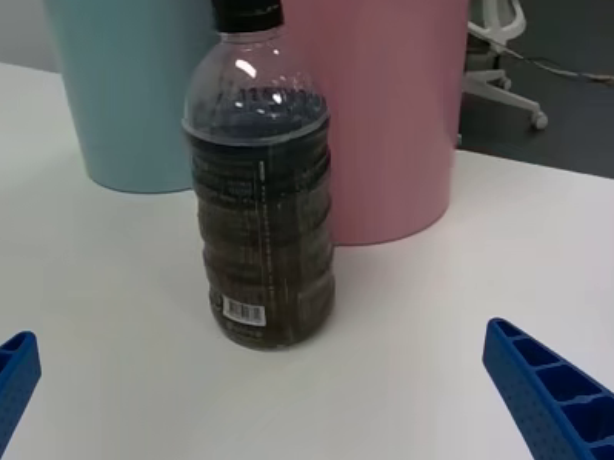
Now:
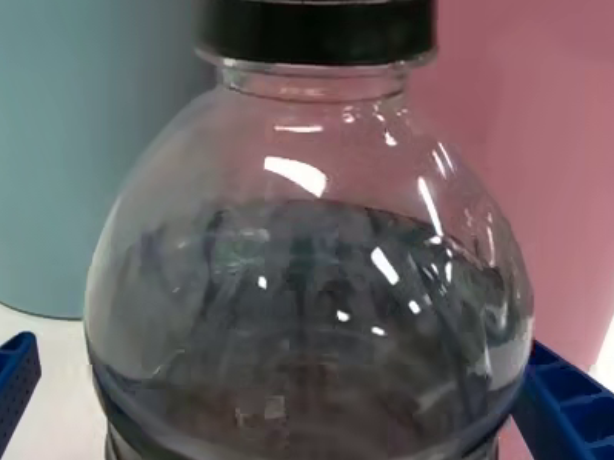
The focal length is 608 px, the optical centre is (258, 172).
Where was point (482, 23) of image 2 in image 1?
[333, 10]
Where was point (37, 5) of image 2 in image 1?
[130, 11]
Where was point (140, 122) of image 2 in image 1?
[187, 72]
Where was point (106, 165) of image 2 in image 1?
[170, 97]
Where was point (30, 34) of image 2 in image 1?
[126, 27]
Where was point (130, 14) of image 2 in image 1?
[178, 12]
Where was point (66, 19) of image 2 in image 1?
[145, 17]
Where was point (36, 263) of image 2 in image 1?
[132, 160]
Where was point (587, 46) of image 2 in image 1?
[381, 16]
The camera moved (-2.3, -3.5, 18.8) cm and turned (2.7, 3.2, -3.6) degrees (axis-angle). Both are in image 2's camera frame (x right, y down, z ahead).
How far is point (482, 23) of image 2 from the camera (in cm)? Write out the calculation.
In image 1: (333, 10)
Lens distortion: small
With the camera's turn undone = (333, 10) rotated by (-2.7, -3.2, 3.6) degrees = (307, 45)
Parallax in x = 307 − 482 = -175 px
Pixels from centre = 307 − 258 = 49 px
Depth = (focal length × move right − pixels from centre × move ahead) ÷ parallax = (608 × (-2.3) − 49 × 18.8) ÷ (-175) = (-1398.4 − 921.2) ÷ (-175) = -2319.6 ÷ (-175) = 13.3 cm
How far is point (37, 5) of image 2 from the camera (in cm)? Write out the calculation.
In image 1: (130, 11)
Lens distortion: small
With the camera's turn undone = (130, 11) rotated by (-2.7, -3.2, 3.6) degrees = (105, 31)
Parallax in x = 105 − 37 = 68 px
Pixels from centre = 105 − 258 = -153 px
Depth = (focal length × move right − pixels from centre × move ahead) ÷ parallax = (608 × (-2.3) − (-153) × 18.8) ÷ 68 = (-1398.4 − (-2876.4)) ÷ 68 = 1478 ÷ 68 = 21.7 cm
